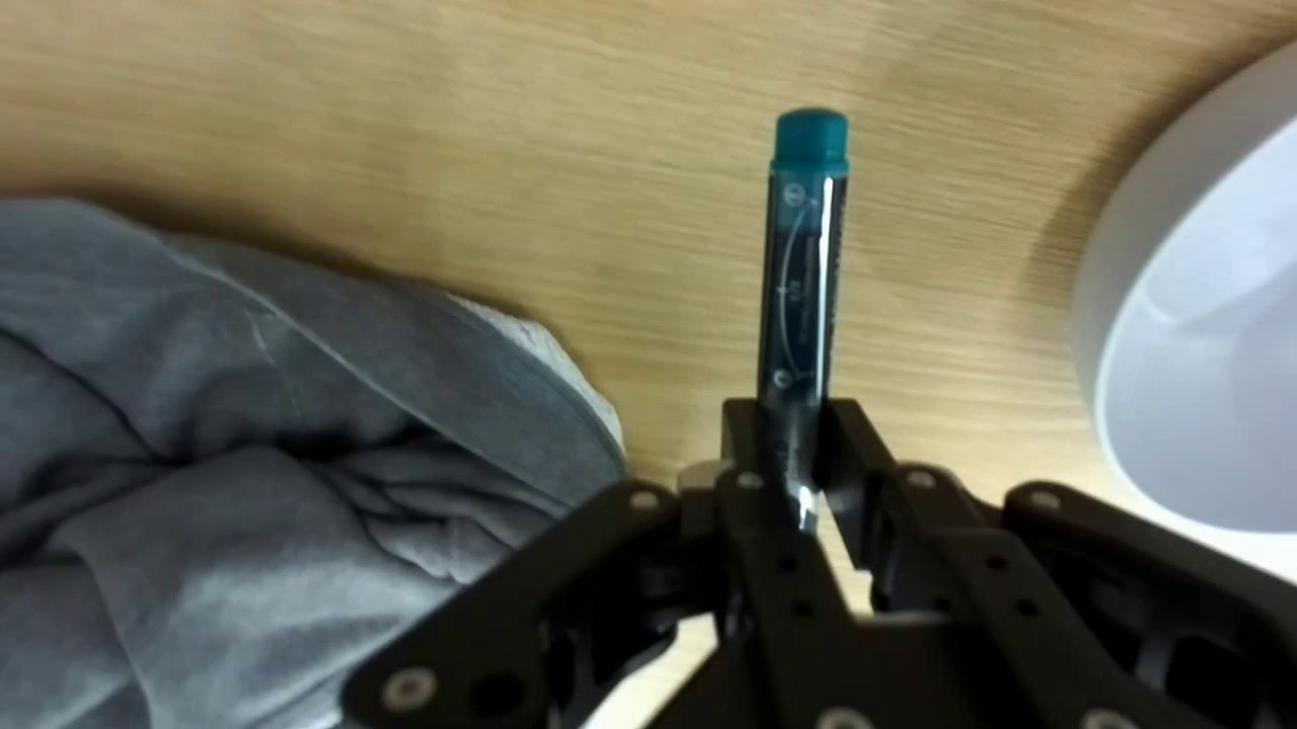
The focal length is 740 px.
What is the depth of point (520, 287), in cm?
26.6
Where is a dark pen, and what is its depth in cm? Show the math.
Location: (803, 273)
Opposite edges: (761, 317), (834, 323)
Apparent size = sqrt((834 - 761)**2 + (323 - 317)**2) = 73 px
True size ~ 1.5 cm
Depth = focal length * true size / apparent size = 740 * 1.5 / 73 = 15.2 cm
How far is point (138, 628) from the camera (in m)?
0.23
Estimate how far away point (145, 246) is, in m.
0.23
